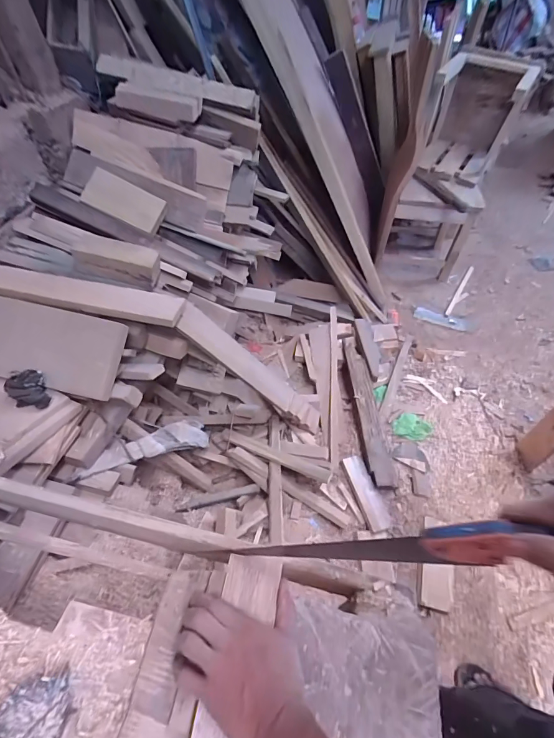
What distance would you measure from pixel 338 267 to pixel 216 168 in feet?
2.68

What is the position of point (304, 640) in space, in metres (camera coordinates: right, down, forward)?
(0.035, 0.347, 0.456)

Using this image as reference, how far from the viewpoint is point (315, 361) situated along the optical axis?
1533 millimetres

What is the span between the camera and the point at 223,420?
1308 millimetres

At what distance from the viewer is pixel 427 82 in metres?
1.92

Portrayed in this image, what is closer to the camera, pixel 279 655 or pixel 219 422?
pixel 279 655

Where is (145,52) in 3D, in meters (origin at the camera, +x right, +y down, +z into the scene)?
(-0.424, -1.025, 1.157)

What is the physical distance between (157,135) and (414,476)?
4.670 ft

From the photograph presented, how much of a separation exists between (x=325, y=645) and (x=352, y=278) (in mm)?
1628

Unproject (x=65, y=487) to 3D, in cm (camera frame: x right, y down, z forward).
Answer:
(-50.8, 28.5, 85.9)

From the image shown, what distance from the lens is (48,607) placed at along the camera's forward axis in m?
0.77

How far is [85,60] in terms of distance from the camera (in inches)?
40.05

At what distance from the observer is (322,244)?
169.3 centimetres

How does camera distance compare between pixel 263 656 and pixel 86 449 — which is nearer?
pixel 263 656

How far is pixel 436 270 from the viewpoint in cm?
224.6

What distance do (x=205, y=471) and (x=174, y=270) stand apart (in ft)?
2.29

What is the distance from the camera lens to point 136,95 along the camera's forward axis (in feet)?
3.54

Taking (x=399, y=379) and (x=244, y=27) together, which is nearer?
(x=244, y=27)

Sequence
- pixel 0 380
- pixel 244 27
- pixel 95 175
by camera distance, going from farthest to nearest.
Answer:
pixel 244 27 > pixel 95 175 > pixel 0 380

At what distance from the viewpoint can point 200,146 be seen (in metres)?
1.11

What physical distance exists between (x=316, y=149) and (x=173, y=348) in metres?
0.88

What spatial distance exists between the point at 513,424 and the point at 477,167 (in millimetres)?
1654

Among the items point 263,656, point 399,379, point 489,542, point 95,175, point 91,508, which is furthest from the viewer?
point 399,379
